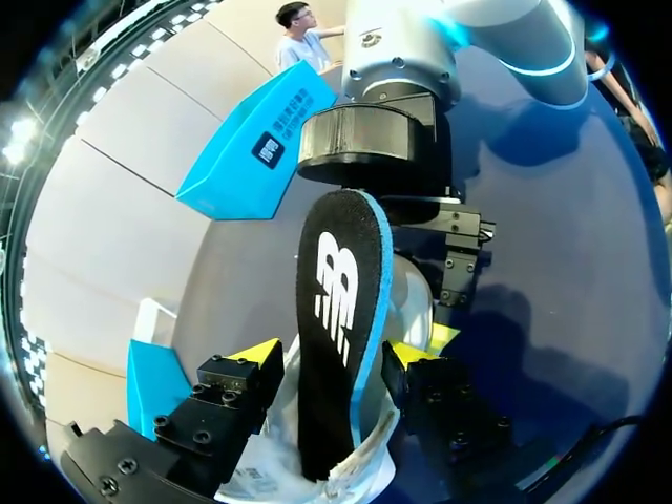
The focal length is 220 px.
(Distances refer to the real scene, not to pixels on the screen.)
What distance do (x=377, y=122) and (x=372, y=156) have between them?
16 millimetres

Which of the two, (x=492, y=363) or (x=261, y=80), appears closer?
(x=492, y=363)

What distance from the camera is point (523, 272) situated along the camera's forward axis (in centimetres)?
14.3

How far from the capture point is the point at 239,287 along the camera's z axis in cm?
36.6

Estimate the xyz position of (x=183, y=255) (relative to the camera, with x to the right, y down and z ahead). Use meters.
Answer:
(-1.112, -0.007, 1.365)

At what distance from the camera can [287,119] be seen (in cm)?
36.3

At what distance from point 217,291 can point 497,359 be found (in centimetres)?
46.5

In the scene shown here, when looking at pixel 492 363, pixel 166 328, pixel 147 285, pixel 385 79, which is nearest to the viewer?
pixel 385 79

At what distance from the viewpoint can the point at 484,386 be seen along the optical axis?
0.423 ft

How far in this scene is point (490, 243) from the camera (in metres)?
0.17

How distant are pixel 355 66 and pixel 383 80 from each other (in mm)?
22

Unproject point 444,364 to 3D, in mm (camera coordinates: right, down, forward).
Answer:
(47, 46, 78)

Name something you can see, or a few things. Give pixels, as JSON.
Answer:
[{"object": "insole", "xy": [336, 305]}, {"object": "shoe", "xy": [274, 462]}]

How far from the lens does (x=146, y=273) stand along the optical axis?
3.680 feet

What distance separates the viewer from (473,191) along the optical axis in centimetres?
19.7

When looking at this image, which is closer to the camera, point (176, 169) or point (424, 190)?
point (424, 190)

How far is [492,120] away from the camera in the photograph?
0.667 feet

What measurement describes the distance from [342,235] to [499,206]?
0.19 m
